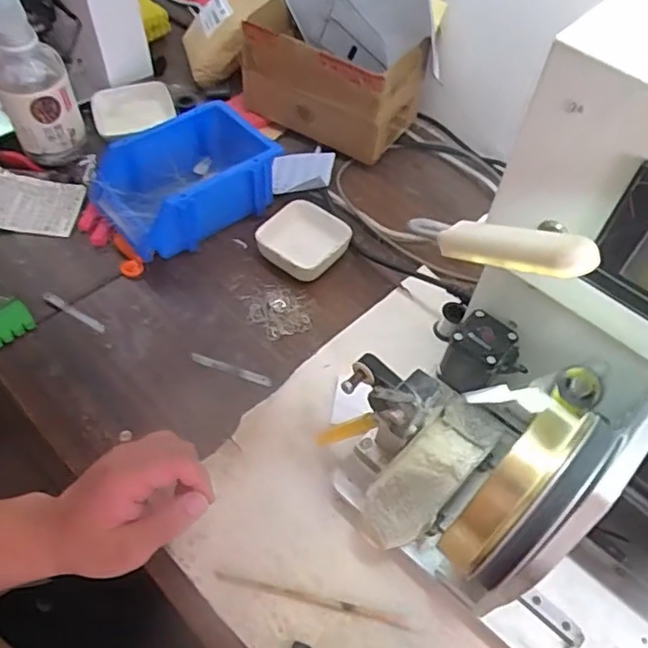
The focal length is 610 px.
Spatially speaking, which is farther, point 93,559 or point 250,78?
point 250,78

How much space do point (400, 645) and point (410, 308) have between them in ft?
1.044

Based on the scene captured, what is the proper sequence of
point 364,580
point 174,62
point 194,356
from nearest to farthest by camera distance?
point 364,580, point 194,356, point 174,62

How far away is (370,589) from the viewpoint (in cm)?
47.0

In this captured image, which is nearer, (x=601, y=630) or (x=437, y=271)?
(x=601, y=630)

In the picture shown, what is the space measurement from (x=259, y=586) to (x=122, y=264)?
354 millimetres

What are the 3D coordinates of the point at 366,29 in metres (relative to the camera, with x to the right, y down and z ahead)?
(0.054, -0.374, 0.769)

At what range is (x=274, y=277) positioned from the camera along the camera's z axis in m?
0.656

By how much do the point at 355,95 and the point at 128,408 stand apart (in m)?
0.426

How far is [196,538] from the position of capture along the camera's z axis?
481 millimetres

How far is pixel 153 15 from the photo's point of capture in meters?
0.888

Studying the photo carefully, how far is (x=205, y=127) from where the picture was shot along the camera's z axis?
2.264 feet

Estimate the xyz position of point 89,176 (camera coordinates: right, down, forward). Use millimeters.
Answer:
(-264, -166, 682)

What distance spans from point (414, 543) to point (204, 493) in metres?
0.169

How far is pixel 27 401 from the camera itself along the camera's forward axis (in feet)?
1.787

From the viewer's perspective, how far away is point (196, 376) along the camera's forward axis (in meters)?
0.577

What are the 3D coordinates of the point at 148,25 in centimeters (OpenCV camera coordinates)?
(-26.3, -44.7, 90.8)

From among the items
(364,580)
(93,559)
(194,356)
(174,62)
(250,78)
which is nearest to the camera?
(93,559)

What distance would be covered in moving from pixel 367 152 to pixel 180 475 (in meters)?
0.501

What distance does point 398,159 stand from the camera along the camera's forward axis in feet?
2.652

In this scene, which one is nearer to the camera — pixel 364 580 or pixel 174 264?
pixel 364 580

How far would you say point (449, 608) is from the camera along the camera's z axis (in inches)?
18.28

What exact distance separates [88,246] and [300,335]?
0.846 ft
